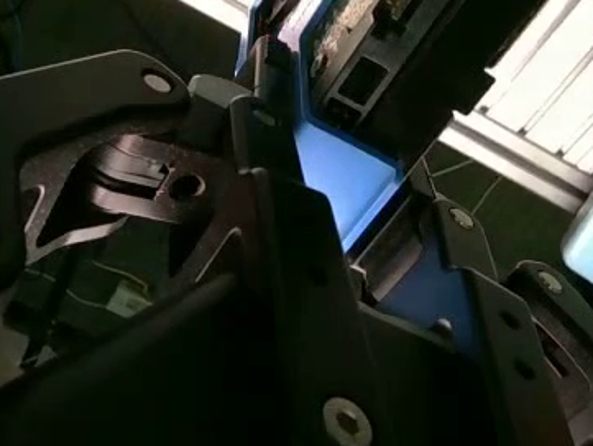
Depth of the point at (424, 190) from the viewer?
138 millimetres
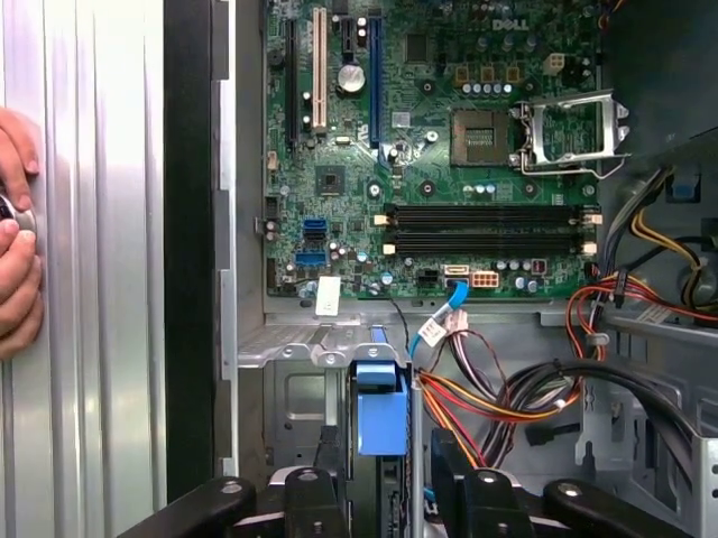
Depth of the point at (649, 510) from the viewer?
268 millimetres
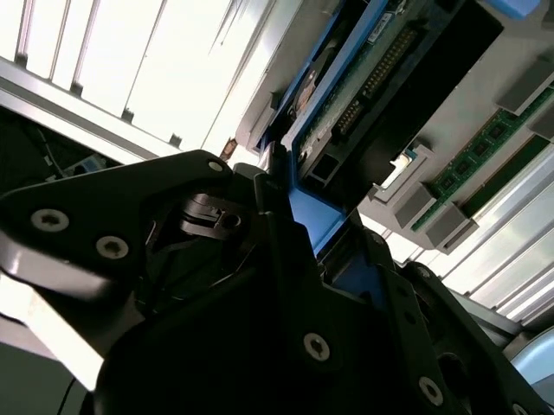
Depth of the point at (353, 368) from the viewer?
72 millimetres
